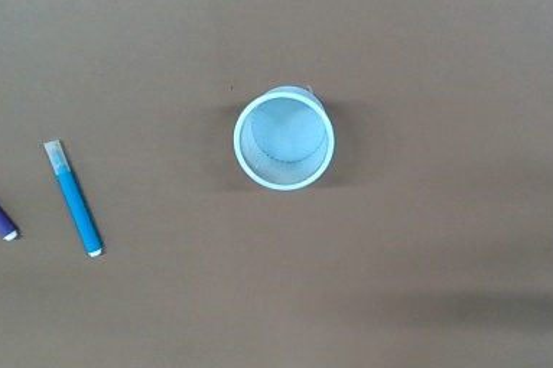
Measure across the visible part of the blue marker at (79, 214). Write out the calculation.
Real size: about 13.1 cm
Edges: (50, 142), (96, 254)
Size in pixels = sqrt((96 - 50)^2 + (254 - 142)^2) = 121 px
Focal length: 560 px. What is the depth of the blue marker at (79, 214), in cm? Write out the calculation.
Distance from the camera = focal length * real size / size in pixels = 560 * 13.1 / 121 = 60.6 cm
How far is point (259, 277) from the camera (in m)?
0.647
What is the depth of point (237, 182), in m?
0.612
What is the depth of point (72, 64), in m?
0.569
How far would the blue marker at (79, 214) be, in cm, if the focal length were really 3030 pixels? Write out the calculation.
Distance from the camera = focal length * real size / size in pixels = 3030 * 13.1 / 121 = 328.0 cm
